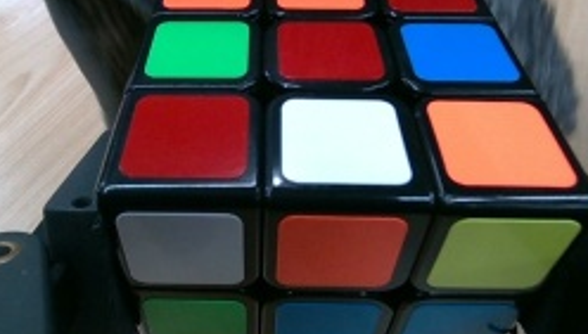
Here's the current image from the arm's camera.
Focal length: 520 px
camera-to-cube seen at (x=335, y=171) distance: 7 cm.
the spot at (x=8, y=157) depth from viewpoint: 24 cm.
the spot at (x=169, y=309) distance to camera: 8 cm.
